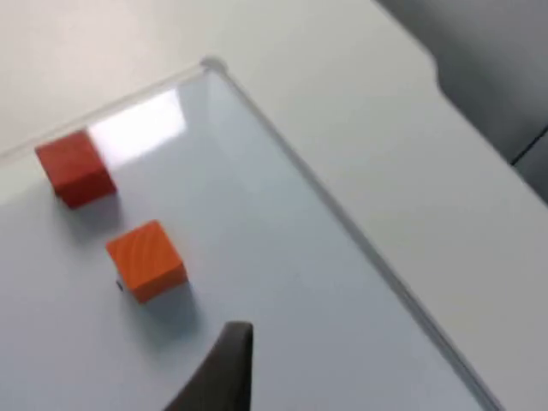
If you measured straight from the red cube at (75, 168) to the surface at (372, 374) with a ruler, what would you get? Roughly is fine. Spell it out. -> Thirty-one centimetres
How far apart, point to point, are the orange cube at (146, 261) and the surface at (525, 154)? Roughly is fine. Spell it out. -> Forty-eight centimetres
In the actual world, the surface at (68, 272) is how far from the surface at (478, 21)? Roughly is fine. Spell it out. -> Fifty-three centimetres
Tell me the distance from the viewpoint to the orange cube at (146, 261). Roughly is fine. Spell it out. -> Forty-two centimetres
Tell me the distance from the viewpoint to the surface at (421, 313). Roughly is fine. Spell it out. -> Forty-eight centimetres
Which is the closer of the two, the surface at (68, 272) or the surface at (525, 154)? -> The surface at (68, 272)
